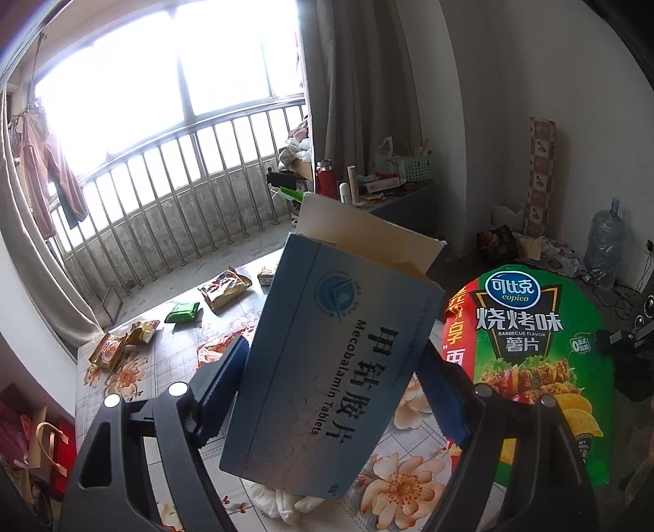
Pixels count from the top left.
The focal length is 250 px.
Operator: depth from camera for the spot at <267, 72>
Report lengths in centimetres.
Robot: About 160.3cm.
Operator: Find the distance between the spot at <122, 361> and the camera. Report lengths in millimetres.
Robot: Its depth is about 350mm.
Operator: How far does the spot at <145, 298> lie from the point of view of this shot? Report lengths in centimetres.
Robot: About 148.9cm from the camera.
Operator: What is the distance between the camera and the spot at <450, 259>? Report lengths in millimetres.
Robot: I'd estimate 1219mm.
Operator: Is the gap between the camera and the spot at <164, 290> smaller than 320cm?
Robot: yes
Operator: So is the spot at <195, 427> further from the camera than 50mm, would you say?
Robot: yes
